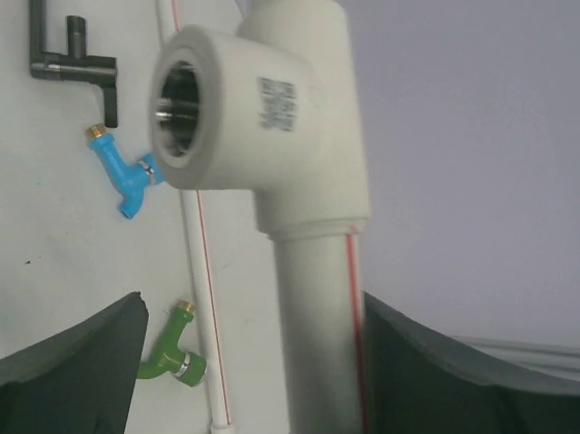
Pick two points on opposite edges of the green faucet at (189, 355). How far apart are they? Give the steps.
True size ≈ 6.7 cm
Edges: (160, 338), (206, 365)
Size in pixels = sqrt((206 - 160)^2 + (365 - 338)^2) = 53 px
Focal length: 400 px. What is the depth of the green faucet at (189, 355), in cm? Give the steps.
Depth = focal length * true size / size in pixels = 400 * 6.7 / 53 = 50.6 cm
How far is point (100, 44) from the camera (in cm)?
47.7
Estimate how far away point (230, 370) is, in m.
0.571
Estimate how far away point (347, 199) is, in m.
0.104
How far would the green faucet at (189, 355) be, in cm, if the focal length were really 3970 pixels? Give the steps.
Depth = focal length * true size / size in pixels = 3970 * 6.7 / 53 = 501.9 cm
